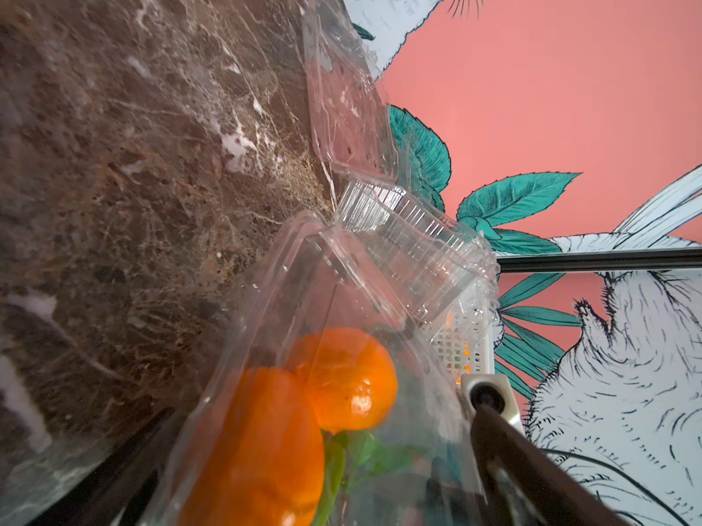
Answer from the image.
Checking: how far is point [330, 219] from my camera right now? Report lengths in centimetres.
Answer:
25.7cm
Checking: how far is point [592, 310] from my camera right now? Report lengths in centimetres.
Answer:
73.4cm
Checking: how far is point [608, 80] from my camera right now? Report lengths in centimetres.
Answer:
40.5cm
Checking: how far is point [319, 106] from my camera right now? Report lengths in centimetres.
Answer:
24.9cm
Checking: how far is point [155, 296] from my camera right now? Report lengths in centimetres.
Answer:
11.6cm
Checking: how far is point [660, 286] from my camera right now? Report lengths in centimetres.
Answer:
70.7cm
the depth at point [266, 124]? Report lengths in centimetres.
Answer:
18.4cm
